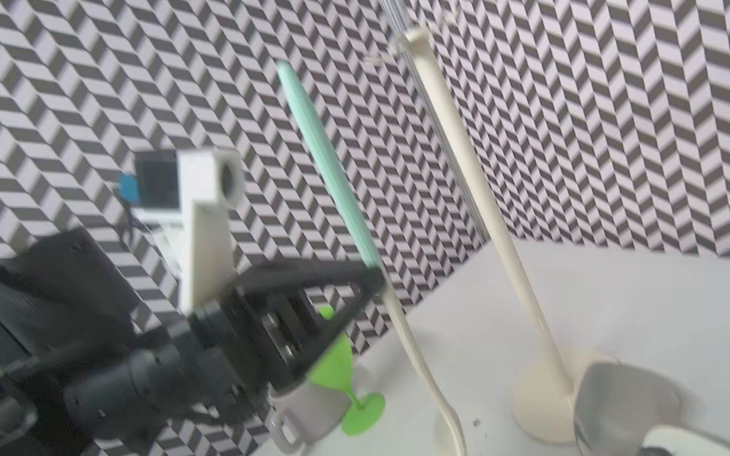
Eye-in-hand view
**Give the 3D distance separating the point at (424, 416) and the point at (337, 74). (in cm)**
56.9

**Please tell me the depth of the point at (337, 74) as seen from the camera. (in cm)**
77.8

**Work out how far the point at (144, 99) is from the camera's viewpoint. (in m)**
0.650

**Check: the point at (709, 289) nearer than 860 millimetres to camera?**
Yes

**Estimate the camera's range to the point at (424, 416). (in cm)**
53.5

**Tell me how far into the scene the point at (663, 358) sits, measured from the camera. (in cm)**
41.8

